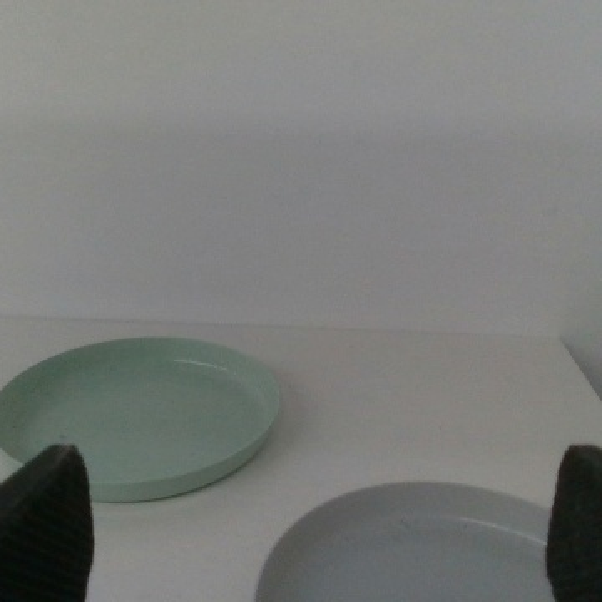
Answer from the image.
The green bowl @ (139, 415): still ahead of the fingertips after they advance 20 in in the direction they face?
Nope
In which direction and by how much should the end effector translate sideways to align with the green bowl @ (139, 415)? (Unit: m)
Left: 0.107 m
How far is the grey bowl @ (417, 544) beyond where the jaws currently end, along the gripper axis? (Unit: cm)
23.9 cm
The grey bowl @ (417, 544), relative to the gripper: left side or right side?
Right
